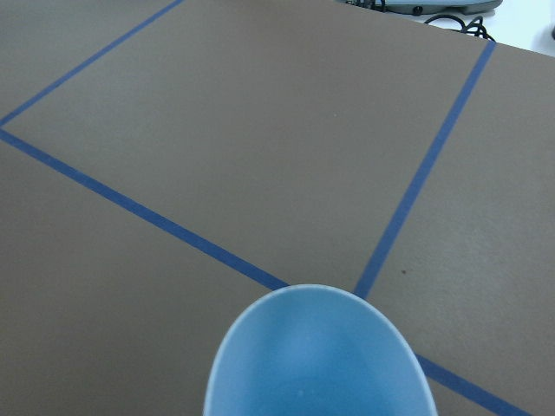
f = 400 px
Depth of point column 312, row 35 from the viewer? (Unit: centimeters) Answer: Approximately 48.6 centimeters.
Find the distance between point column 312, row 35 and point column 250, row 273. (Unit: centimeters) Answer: Looks like 32.7 centimeters.
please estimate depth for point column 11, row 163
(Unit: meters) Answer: Depth: 0.373 meters.
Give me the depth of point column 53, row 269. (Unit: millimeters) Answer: Depth: 303 millimeters.
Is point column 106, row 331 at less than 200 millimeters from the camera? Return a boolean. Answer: False
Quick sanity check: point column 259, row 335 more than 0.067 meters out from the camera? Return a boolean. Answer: True
